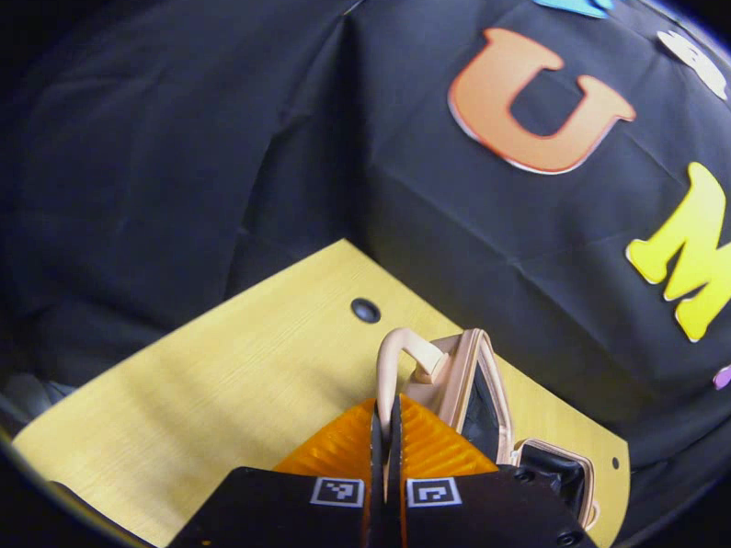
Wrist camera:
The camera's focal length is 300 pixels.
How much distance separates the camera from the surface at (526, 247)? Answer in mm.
Its depth is about 424 mm.
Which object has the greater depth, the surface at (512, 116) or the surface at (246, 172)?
That's the surface at (246, 172).
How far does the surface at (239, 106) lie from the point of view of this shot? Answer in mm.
376 mm.
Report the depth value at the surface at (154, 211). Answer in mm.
About 420 mm from the camera.
